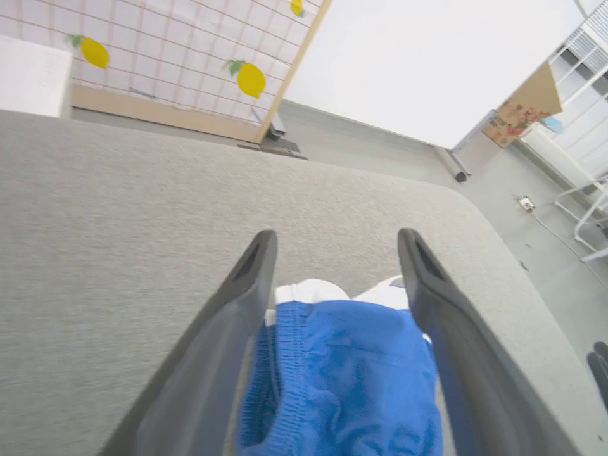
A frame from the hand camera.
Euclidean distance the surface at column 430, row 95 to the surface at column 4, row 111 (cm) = 135.6
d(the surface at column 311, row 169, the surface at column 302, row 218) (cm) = 11.5
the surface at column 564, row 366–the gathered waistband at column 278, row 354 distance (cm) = 49.3
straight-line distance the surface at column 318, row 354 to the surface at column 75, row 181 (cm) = 23.1
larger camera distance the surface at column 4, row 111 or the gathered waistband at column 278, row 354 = surface at column 4, row 111
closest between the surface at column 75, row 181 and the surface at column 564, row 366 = surface at column 75, row 181
